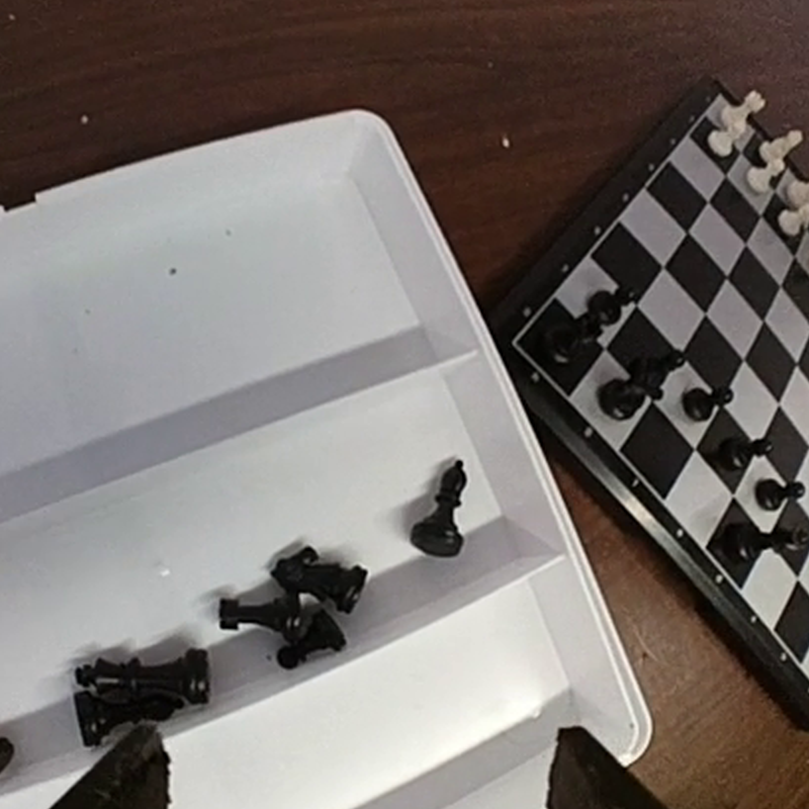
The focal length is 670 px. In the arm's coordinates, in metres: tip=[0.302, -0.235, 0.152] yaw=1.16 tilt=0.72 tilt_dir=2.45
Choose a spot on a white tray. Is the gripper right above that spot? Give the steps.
White tray: pixel (4, 448)
Spot straight below the gripper: (270, 670)
Offset right in the picture ≈ -0.100 m
Offset up in the picture ≈ 0.073 m
Picture right, in the arm's axes = (cos(yaw), sin(yaw)) = (cos(1.16), sin(1.16)) = (0.399, 0.917)
Picture up, in the arm's axes = (-sin(yaw), cos(yaw)) = (-0.917, 0.399)
Move = offset right × picture right + offset up × picture up = -0.100 × (0.399, 0.917) + 0.073 × (-0.917, 0.399) = (-0.107, -0.063) m
New position = tip + move = (0.302, -0.235) + (-0.107, -0.063) = (0.195, -0.298) m
Length of the move = √((-0.107)² + (-0.063)²) = 0.124 m
Lined up (within 0.02 m)? 0.124 ≥ 0.02, so no
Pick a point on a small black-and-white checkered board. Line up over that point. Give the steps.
Small black-and-white checkered board: pixel (681, 232)
Spot straight below the gripper: (270, 670)
Offset right in the picture ≈ 0.198 m
Offset up in the picture ≈ 0.197 m
Picture right, in the arm's axes = (cos(yaw), sin(yaw)) = (cos(1.16), sin(1.16)) = (0.399, 0.917)
Picture up, in the arm's axes = (-sin(yaw), cos(yaw)) = (-0.917, 0.399)
Move = offset right × picture right + offset up × picture up = 0.198 × (0.399, 0.917) + 0.197 × (-0.917, 0.399) = (-0.102, 0.260) m
New position = tip + move = (0.302, -0.235) + (-0.102, 0.260) = (0.200, 0.025) m
Length of the move = √((-0.102)² + 0.260²) = 0.279 m
Lined up already (within 0.02 m)? 0.279 ≥ 0.02, so no
